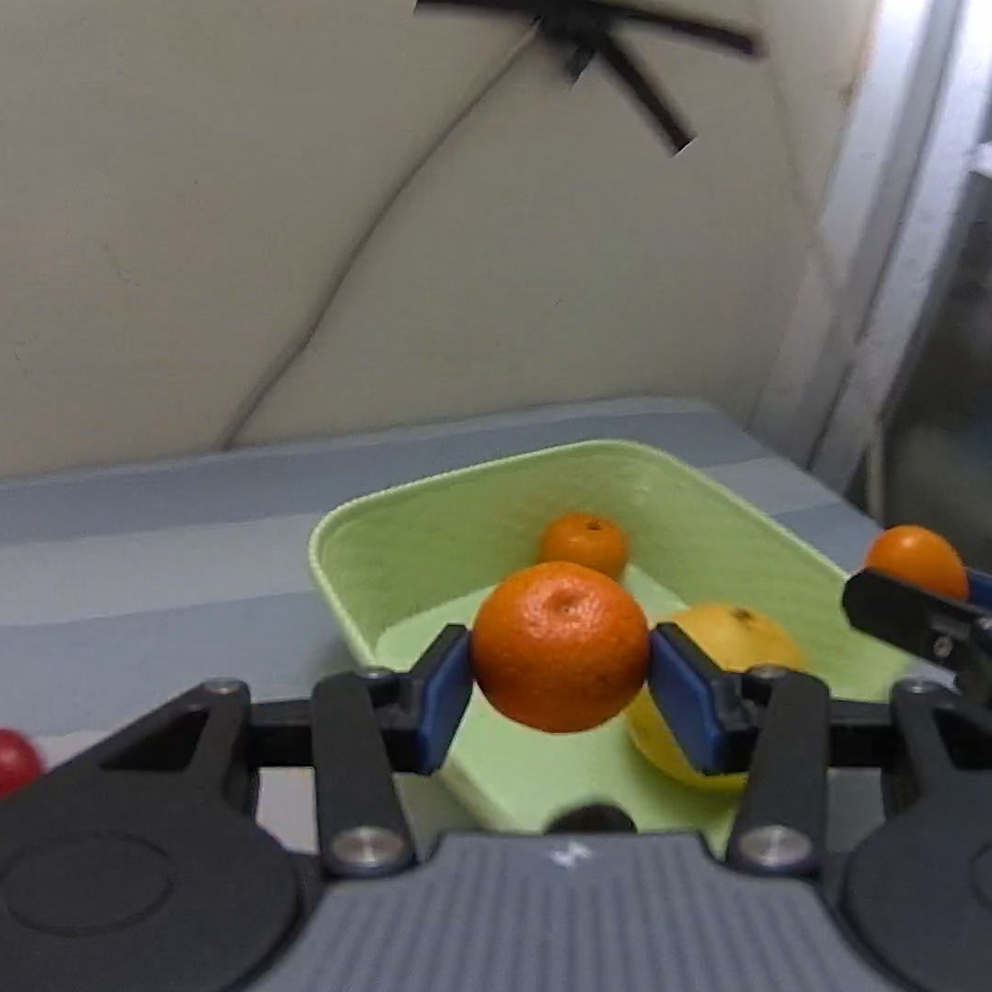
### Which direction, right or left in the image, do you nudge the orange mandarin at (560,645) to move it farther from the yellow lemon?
left

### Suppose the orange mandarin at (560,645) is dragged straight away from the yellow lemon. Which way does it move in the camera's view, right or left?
left

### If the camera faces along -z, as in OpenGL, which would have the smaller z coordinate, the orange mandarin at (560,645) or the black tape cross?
the black tape cross

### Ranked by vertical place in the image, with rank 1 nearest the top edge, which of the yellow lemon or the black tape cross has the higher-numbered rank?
the yellow lemon

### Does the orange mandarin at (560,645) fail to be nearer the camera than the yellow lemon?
no

